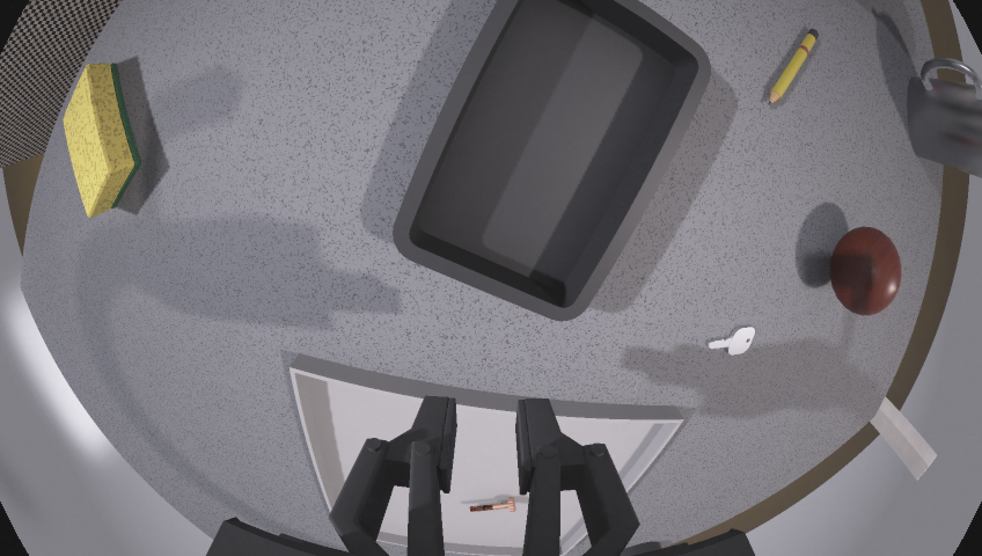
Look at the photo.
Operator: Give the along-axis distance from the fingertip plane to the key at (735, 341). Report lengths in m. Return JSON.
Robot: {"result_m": 0.071}
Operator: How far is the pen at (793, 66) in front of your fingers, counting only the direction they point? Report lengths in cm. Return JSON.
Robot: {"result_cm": 6.4}
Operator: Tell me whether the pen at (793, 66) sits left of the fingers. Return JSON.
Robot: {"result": false}
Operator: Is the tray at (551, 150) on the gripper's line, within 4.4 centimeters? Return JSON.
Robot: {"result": false}
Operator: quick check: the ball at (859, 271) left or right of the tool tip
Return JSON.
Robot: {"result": "right"}
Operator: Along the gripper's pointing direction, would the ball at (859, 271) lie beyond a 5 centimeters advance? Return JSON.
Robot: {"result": false}
